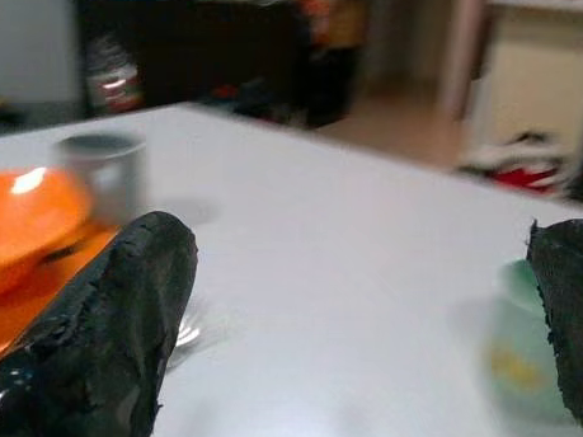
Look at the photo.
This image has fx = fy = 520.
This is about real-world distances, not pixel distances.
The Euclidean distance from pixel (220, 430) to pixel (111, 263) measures 26 cm.
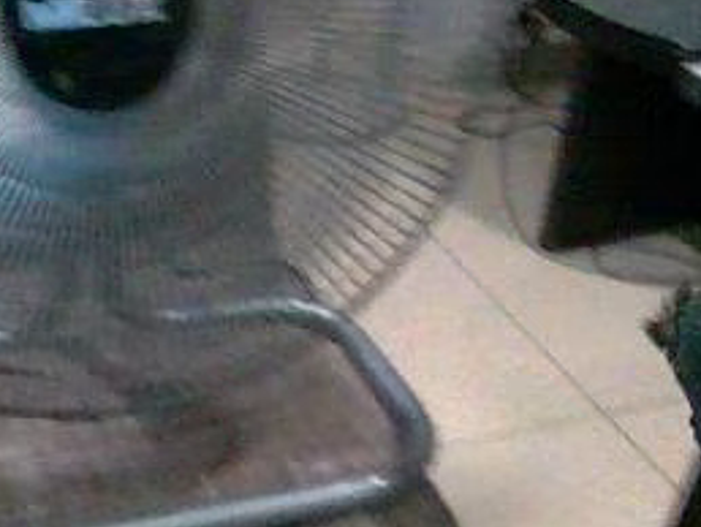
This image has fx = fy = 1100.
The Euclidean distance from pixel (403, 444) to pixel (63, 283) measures 26 cm.
